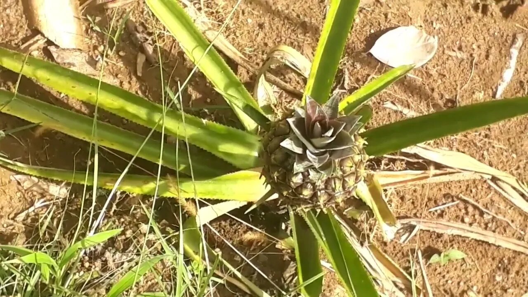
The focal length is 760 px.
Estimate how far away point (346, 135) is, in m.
0.72
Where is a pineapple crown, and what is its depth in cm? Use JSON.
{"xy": [320, 135], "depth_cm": 72.3}
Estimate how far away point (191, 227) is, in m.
0.87
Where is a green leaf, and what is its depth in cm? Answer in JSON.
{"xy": [341, 254], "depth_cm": 79.4}
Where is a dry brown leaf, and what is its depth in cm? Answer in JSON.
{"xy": [422, 177], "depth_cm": 94.8}
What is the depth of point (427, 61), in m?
0.98
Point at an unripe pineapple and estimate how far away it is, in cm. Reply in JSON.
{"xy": [314, 155], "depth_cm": 72.0}
